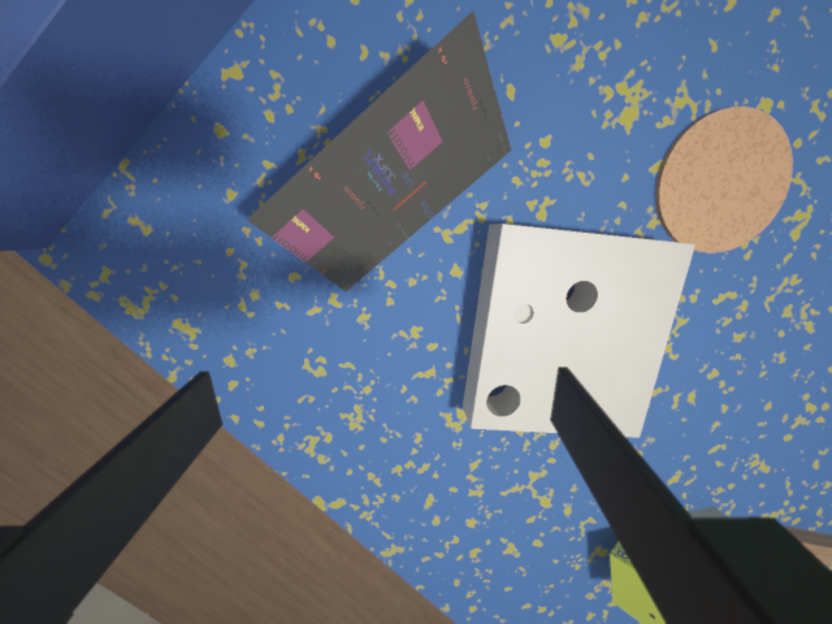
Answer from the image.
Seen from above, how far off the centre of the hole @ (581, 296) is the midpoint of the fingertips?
12.6 centimetres
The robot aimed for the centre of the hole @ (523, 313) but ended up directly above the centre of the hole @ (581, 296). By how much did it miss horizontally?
3.9 centimetres
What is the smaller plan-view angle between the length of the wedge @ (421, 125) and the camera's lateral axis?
40°
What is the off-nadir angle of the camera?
15°
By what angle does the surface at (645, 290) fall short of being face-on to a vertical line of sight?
0°
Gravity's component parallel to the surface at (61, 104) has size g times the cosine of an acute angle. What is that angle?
0°
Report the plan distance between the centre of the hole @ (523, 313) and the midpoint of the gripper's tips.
8.8 centimetres
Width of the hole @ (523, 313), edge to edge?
1.4 centimetres
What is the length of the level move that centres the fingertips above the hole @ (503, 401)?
10.4 centimetres
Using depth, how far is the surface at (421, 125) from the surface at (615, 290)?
15.9 centimetres
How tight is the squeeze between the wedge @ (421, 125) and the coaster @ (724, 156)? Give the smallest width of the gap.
10.5 centimetres
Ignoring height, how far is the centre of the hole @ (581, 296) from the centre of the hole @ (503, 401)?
8.7 centimetres
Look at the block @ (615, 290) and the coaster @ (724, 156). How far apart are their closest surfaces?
0.7 centimetres
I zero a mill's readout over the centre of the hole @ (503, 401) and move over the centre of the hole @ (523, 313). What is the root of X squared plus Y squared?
6.3 centimetres
